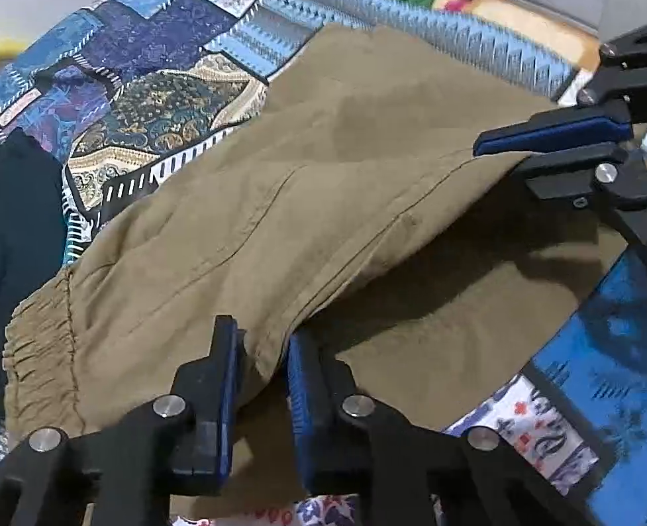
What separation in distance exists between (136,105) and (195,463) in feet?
1.271

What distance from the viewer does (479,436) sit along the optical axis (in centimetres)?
7.3

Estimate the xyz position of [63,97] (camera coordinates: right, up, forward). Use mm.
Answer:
(-393, 251, 492)

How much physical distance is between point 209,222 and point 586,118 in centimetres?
15.8

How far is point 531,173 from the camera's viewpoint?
0.120 meters

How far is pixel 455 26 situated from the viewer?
1.067 ft

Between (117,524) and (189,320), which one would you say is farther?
(189,320)

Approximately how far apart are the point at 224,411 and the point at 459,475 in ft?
0.161

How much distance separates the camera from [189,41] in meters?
0.487

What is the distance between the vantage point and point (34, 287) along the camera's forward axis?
29.8 cm

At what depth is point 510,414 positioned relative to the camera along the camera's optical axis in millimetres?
122

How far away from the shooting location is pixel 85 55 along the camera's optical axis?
0.511 meters

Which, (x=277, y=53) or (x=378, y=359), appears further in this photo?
(x=277, y=53)

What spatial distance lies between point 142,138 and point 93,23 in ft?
1.377

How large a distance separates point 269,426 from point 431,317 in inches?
2.76

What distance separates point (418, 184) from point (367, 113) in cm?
12.5

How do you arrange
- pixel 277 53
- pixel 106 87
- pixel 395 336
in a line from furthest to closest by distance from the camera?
pixel 106 87
pixel 277 53
pixel 395 336

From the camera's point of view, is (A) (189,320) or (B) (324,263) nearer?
(B) (324,263)

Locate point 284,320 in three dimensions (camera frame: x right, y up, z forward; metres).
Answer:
(-0.012, -0.017, 0.123)

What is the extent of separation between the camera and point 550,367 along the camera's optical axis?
129 mm

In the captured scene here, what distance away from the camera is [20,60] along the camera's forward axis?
525 millimetres

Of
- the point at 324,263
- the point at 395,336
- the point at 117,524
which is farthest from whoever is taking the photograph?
the point at 395,336

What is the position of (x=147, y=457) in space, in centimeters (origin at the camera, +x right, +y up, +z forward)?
(-3.0, -3.5, 6.1)
